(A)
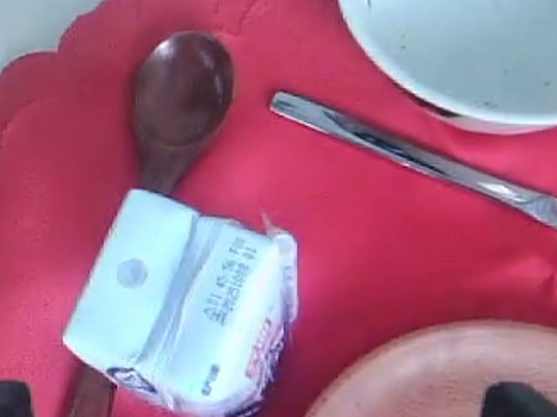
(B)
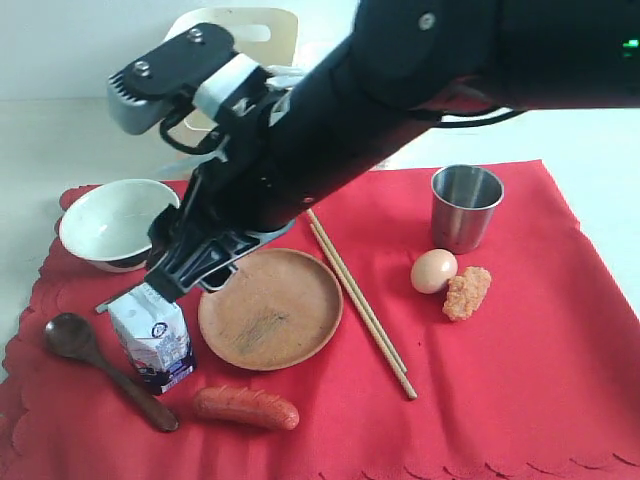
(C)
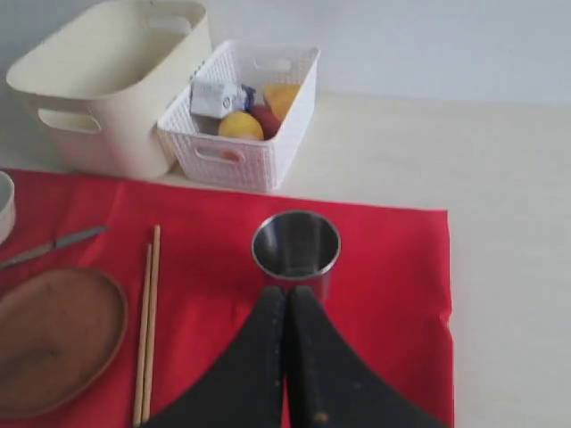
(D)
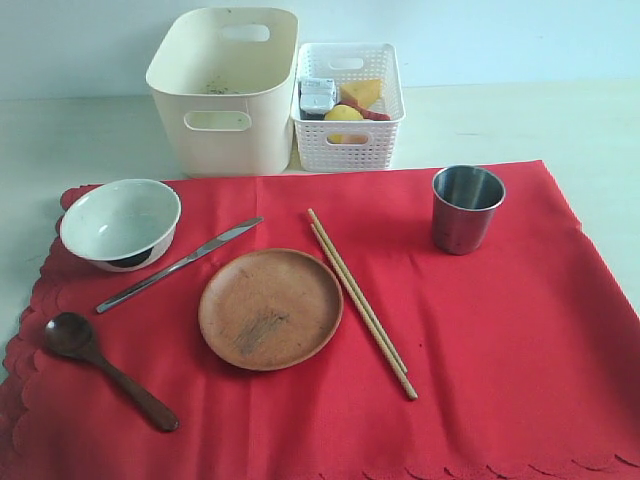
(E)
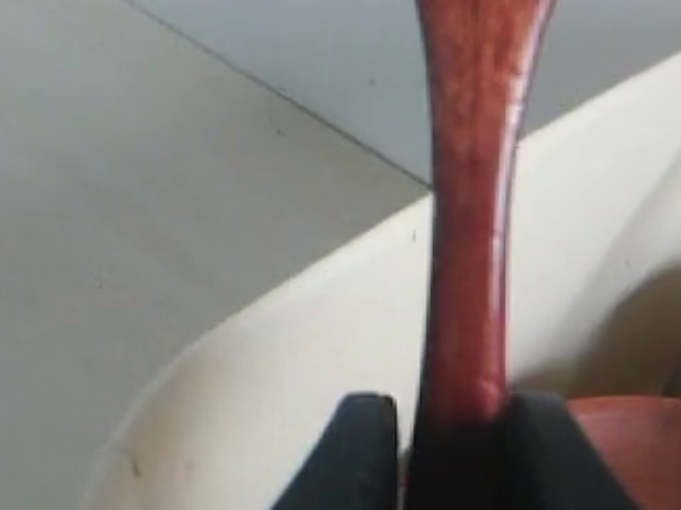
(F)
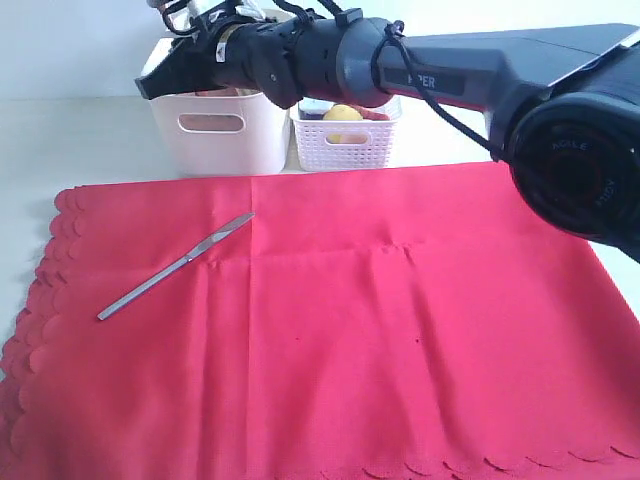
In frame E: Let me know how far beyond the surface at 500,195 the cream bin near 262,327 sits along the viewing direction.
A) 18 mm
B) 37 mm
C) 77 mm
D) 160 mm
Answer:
C
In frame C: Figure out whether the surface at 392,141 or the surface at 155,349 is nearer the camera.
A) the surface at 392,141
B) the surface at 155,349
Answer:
B
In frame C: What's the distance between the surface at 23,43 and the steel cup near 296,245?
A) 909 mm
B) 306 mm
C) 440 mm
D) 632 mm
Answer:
D
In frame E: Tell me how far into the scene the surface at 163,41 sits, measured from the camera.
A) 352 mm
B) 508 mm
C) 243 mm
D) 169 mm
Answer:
B
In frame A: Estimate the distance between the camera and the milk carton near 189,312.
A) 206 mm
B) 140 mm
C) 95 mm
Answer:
A
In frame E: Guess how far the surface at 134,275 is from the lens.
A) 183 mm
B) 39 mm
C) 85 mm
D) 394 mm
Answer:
D
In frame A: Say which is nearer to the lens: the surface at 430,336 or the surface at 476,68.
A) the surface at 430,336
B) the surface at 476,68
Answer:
A
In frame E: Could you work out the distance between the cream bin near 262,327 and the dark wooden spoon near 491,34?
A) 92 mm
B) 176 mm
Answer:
A
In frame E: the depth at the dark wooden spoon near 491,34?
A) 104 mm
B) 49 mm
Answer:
A
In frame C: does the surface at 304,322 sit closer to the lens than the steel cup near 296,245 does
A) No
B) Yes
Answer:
B
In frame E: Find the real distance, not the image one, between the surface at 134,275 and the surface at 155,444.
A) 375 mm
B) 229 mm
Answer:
B
